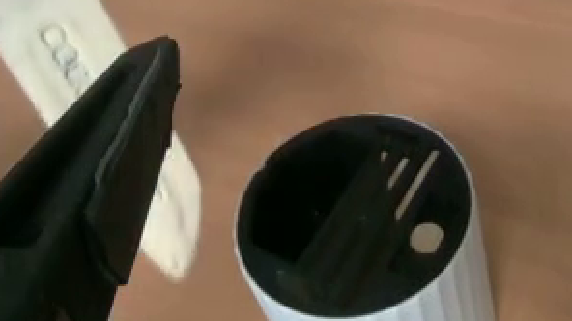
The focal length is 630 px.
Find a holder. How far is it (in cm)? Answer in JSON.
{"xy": [375, 279], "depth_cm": 35.1}
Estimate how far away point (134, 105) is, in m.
0.10
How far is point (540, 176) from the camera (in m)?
0.62
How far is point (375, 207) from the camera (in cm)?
38.7
